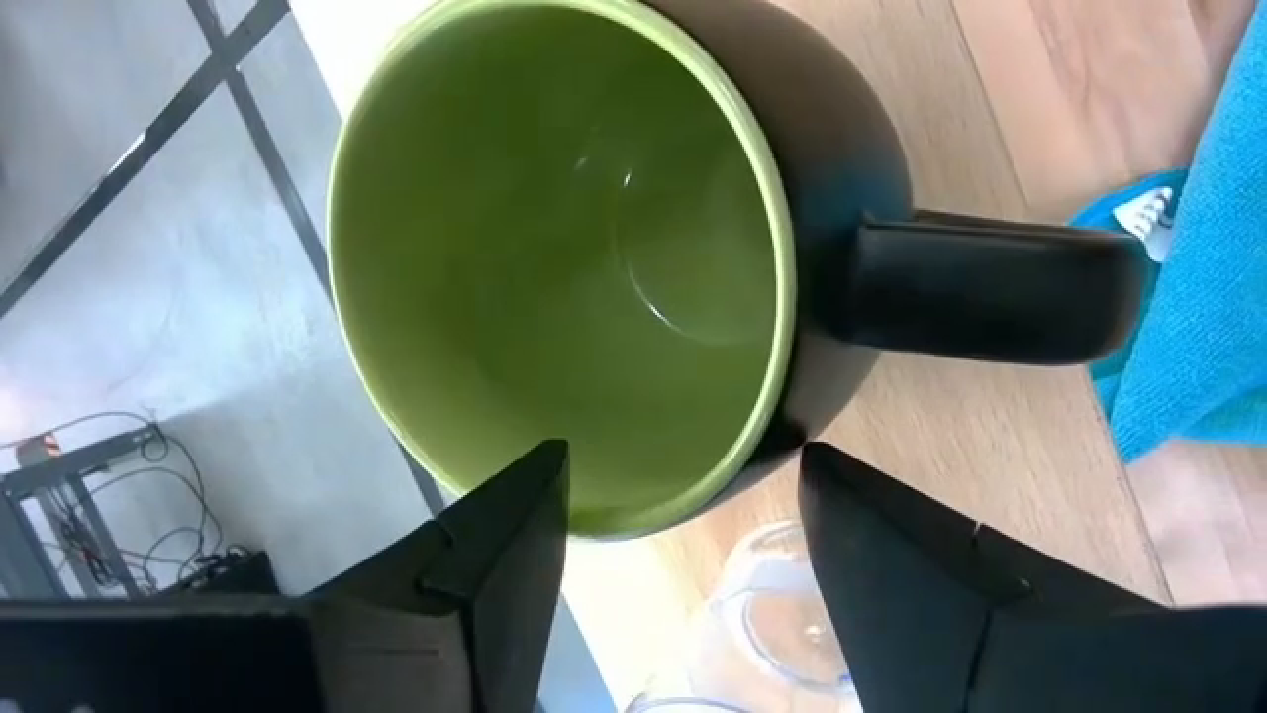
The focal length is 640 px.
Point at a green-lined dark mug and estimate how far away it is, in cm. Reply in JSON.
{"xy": [640, 256], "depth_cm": 15.8}
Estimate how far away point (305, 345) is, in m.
1.745
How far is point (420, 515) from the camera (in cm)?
173.5
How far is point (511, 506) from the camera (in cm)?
7.7
